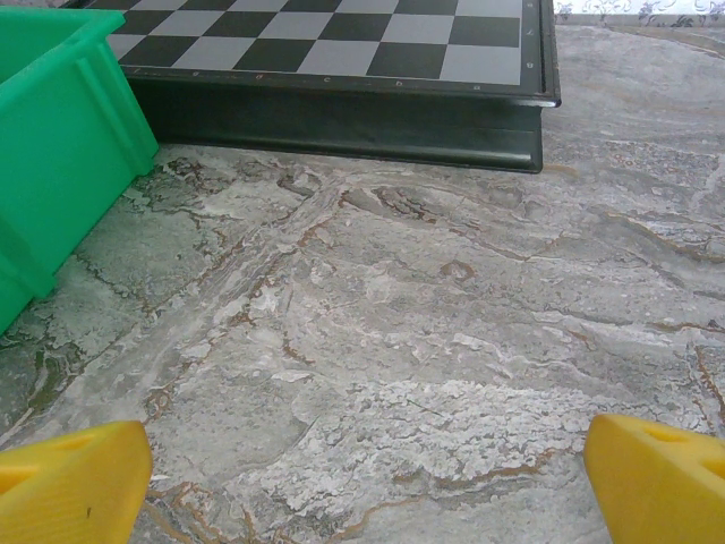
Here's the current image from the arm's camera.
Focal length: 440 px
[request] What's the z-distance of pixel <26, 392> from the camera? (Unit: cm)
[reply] approx. 17.8 cm
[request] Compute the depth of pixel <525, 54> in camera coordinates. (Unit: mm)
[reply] approx. 240 mm
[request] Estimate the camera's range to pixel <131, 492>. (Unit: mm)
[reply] approx. 87 mm
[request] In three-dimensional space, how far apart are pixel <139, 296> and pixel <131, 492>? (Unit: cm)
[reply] approx. 13.5 cm
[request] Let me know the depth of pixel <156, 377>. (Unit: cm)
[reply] approx. 17.8 cm
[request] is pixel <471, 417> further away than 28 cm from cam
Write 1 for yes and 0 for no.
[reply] 0
